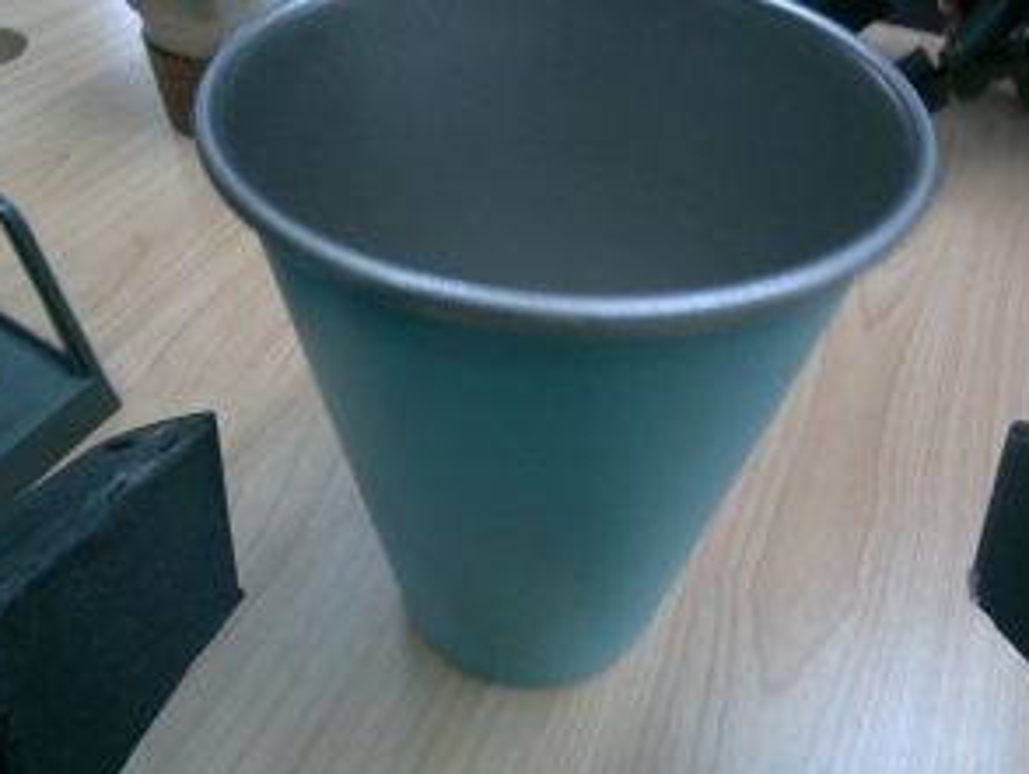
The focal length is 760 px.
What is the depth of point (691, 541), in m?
0.126
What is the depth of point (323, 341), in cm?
8.9
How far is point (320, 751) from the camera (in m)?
0.148
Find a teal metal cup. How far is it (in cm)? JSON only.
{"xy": [572, 194], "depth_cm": 14.0}
